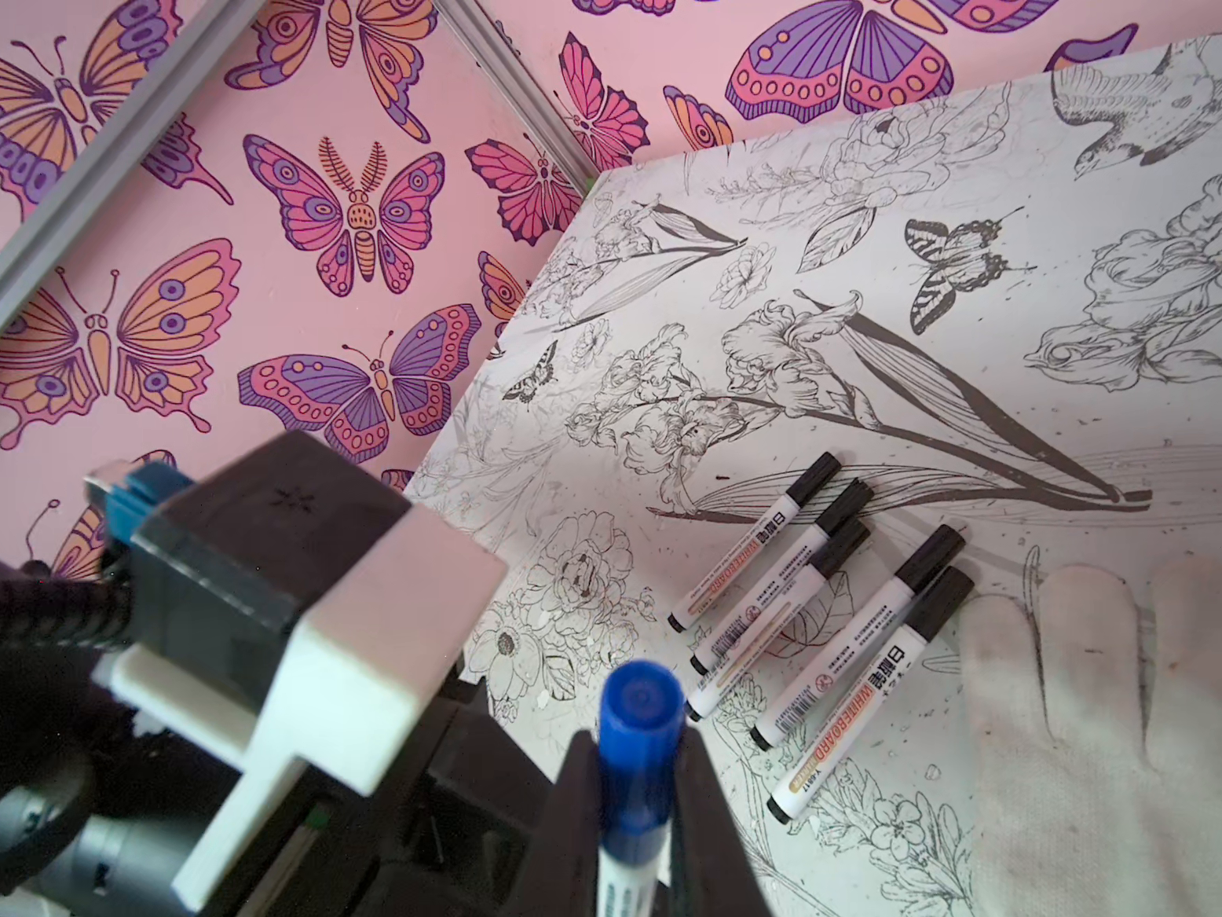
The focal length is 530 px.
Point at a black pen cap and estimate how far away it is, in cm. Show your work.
Position in the image: (951, 587)
Edge pixels: (915, 631), (962, 573)
Size in pixels = sqrt((962 - 915)^2 + (631 - 573)^2) = 75 px
Actual size ≈ 3.3 cm
Depth = focal length * actual size / size in pixels = 530 * 3.3 / 75 = 23.3 cm
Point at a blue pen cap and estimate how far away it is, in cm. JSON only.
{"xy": [642, 692], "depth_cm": 8.2}
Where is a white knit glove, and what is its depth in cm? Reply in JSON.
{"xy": [1150, 833], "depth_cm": 18.2}
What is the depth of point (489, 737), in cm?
13.8
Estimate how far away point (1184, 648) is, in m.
0.198
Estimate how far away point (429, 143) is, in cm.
66.6
